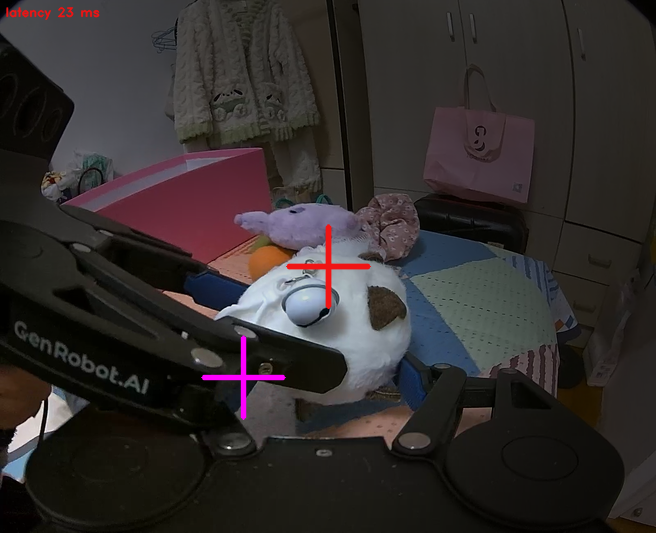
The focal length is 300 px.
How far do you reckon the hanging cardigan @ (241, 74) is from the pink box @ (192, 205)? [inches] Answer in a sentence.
The real-world distance between the hanging cardigan @ (241, 74) and the pink box @ (192, 205) is approximately 33.8 inches.
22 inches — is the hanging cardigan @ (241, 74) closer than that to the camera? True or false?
false
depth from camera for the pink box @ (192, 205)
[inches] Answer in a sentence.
From where the picture was taken, the pink box @ (192, 205) is about 11.3 inches away.
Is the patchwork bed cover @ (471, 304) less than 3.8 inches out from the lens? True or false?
false
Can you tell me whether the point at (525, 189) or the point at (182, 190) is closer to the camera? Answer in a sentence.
In the depth comparison of the point at (525, 189) and the point at (182, 190), the closer one is the point at (182, 190).
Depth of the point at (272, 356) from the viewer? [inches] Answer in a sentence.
The image puts the point at (272, 356) at a depth of 3.4 inches.
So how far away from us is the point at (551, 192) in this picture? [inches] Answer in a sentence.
From the lens, the point at (551, 192) is about 28.4 inches away.
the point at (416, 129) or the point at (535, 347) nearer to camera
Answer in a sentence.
The nearer to the camera, of the point at (416, 129) and the point at (535, 347), is the point at (535, 347).
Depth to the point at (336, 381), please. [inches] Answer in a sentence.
The distance from the camera to the point at (336, 381) comes out to 4.3 inches.
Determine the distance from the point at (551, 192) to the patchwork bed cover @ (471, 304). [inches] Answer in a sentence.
A string stretched from the point at (551, 192) to the patchwork bed cover @ (471, 304) would measure 32.4 inches.
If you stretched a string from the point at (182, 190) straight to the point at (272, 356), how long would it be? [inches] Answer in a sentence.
The distance separating the point at (182, 190) and the point at (272, 356) is roughly 9.8 inches.
